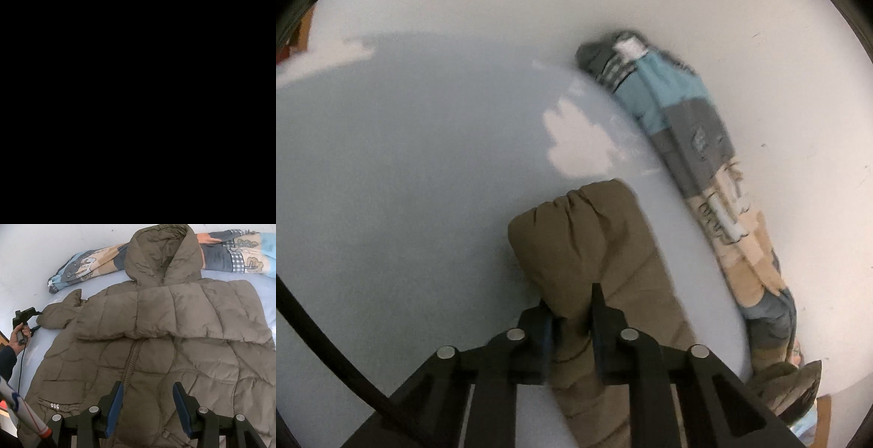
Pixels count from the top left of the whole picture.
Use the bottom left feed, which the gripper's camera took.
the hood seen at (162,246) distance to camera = 41.4 cm
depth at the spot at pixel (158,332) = 19.6 cm
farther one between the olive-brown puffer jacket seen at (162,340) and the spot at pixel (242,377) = the olive-brown puffer jacket seen at (162,340)
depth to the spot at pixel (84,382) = 19.5 cm
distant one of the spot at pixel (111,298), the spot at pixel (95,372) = the spot at pixel (111,298)
